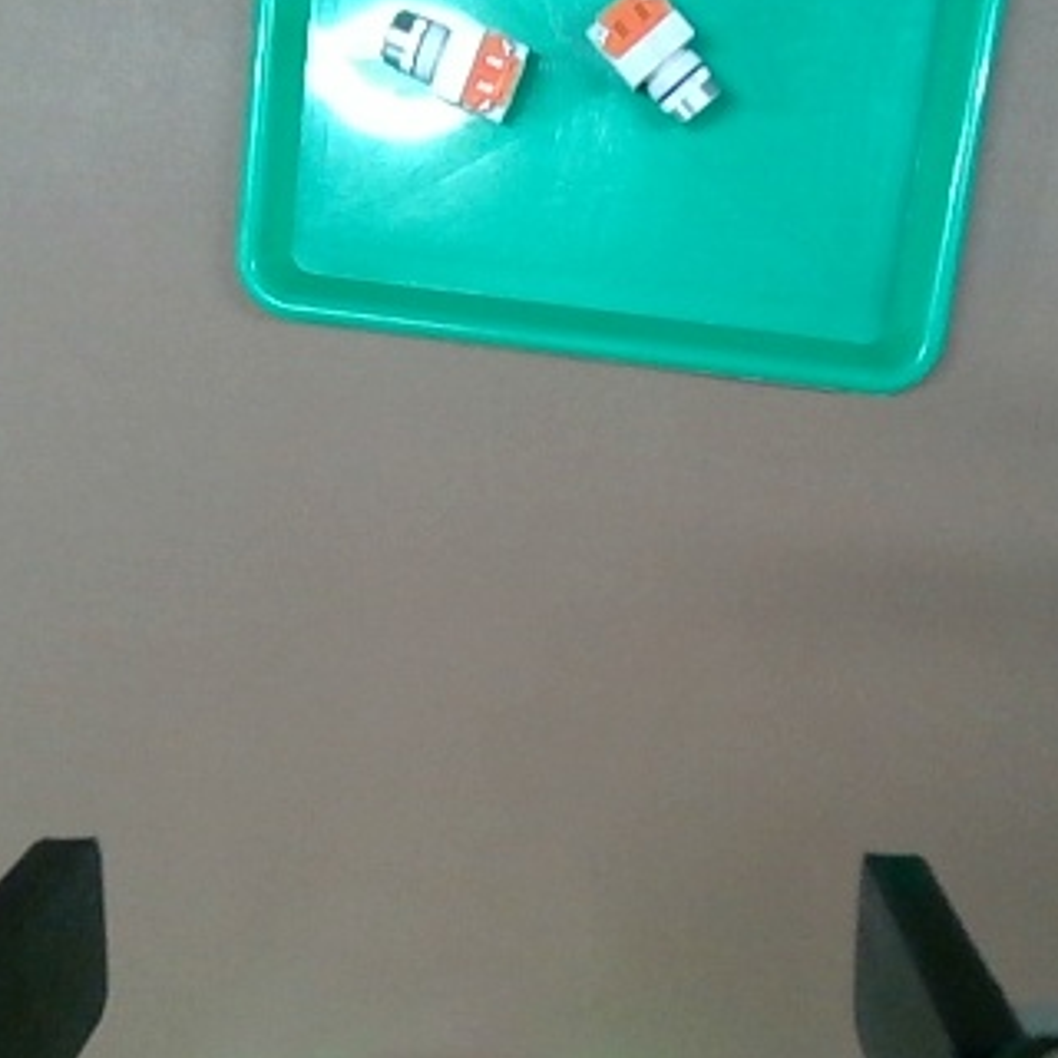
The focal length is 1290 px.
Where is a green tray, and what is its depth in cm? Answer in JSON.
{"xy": [325, 269], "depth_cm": 63.5}
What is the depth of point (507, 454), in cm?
64.7
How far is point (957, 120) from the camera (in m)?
0.587
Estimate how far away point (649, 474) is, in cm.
64.6
